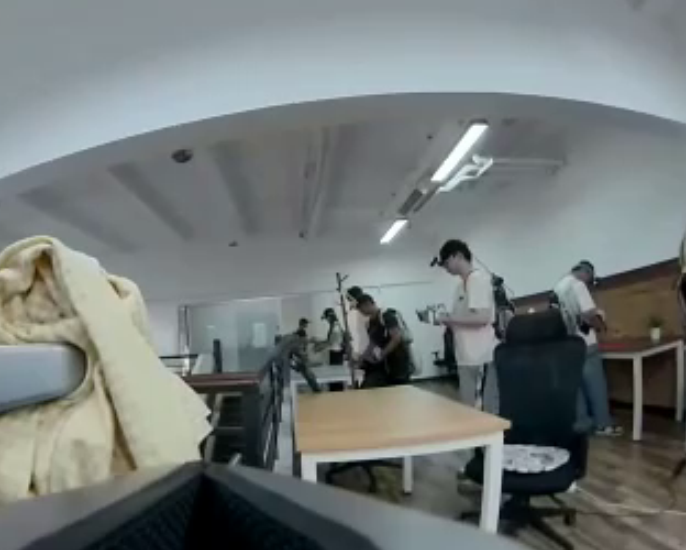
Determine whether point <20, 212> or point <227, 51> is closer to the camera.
Point <227, 51>
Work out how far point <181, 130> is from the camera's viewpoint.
1.3 meters
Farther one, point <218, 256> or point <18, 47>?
Point <218, 256>
